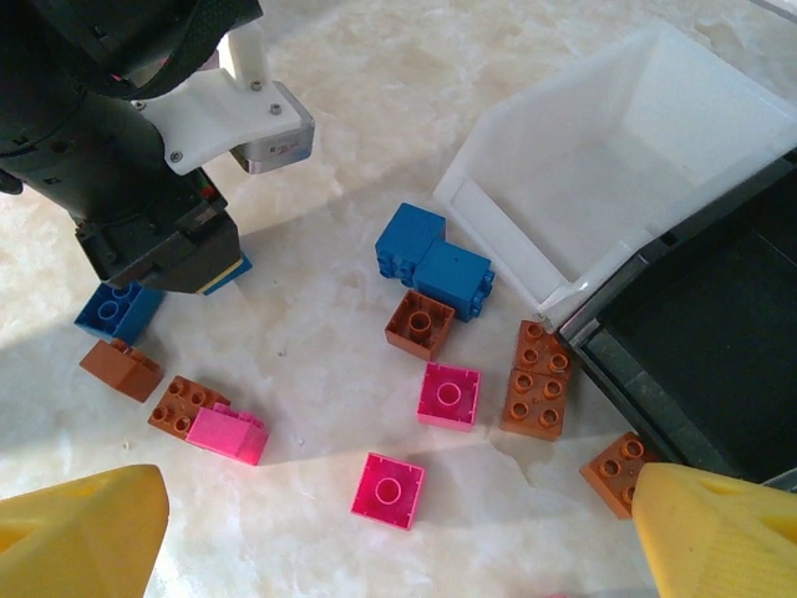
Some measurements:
(1) If the orange-brown lego @ (117,364) had been mistakenly moved to exactly where the blue lego @ (414,227) is, which way would it need to go back in the image, left or right?
Options: right | left
Solution: left
(2) If the wrist camera were aimed at the pink lego @ (389,491), which way should it pan to aim at the orange-brown lego @ (117,364), left or right?
Options: right | left
Solution: left
(3) The white container @ (593,161) sits toward which compass direction, west or east, if this photo was taken with the camera level and looking north?
Options: west | east
Solution: east
